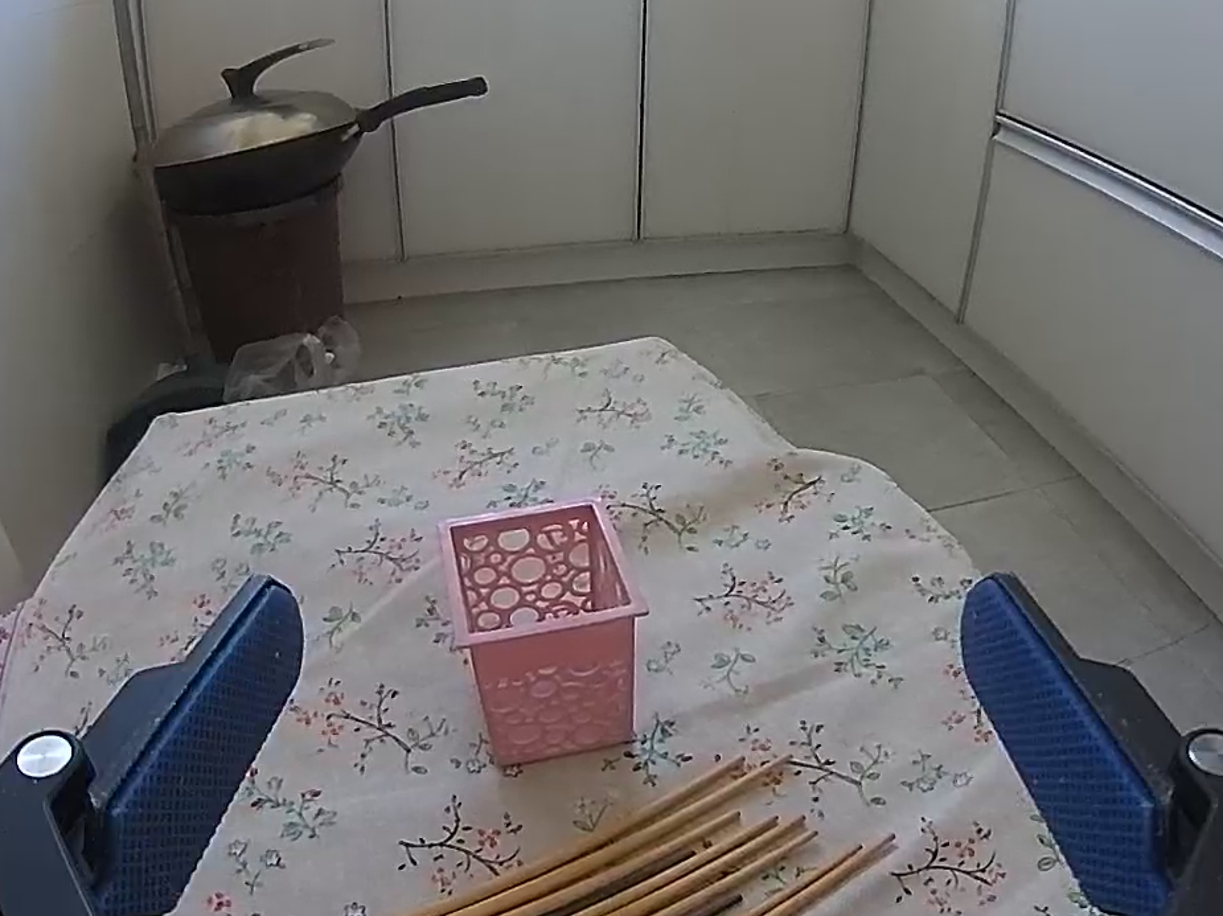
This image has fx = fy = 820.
Measured across, the pink perforated holder comes to 2.8 in.
The brown bin at (265, 275) and the floral cloth at (770, 594) are 32.2 in apart.
